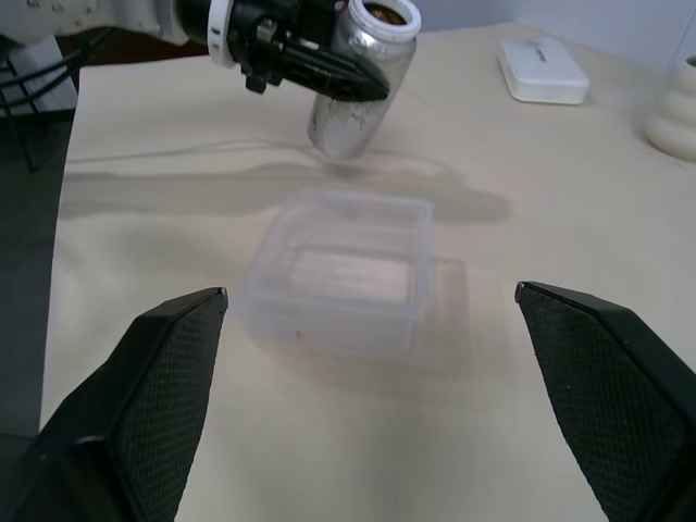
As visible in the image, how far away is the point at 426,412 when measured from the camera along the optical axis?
8.30 inches

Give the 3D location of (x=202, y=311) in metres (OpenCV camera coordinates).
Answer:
(-0.028, 0.011, 0.085)

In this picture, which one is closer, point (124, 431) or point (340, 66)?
point (124, 431)

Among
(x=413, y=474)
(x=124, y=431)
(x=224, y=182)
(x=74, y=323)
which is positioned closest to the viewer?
(x=124, y=431)

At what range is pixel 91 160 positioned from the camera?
1.332 feet

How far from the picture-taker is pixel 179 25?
27.7 cm

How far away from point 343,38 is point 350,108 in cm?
4.4

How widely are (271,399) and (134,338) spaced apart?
6.21 inches

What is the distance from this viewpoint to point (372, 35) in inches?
10.20

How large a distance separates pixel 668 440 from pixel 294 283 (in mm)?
237

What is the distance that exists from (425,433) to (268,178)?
262 mm

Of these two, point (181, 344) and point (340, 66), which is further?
point (340, 66)

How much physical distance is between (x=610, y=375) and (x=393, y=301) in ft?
0.667

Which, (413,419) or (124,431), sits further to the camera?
(413,419)

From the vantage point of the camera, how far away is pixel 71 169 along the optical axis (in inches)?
15.55

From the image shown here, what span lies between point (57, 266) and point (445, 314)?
26.3 cm

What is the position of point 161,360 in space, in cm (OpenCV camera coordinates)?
(-2.8, 1.6, 6.6)

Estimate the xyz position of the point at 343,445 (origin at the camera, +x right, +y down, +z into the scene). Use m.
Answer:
(0.001, 0.087, 0.197)

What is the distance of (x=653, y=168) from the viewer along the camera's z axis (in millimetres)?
410

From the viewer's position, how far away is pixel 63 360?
236mm

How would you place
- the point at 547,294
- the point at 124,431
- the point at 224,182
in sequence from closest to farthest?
the point at 124,431, the point at 547,294, the point at 224,182

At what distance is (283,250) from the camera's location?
0.308m

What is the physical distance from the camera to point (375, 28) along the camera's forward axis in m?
0.257
